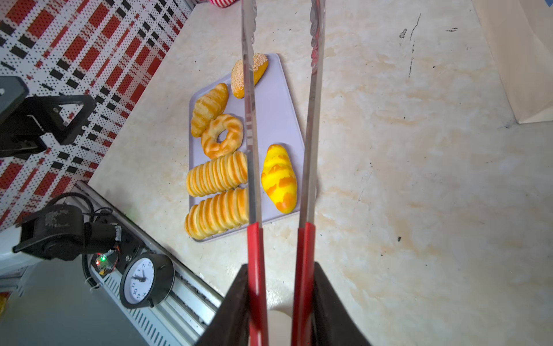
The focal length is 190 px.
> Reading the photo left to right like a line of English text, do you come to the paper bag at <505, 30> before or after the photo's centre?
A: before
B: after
B
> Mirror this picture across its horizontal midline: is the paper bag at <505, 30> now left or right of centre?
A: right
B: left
A
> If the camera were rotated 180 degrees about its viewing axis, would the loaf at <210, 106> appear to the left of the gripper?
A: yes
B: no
B
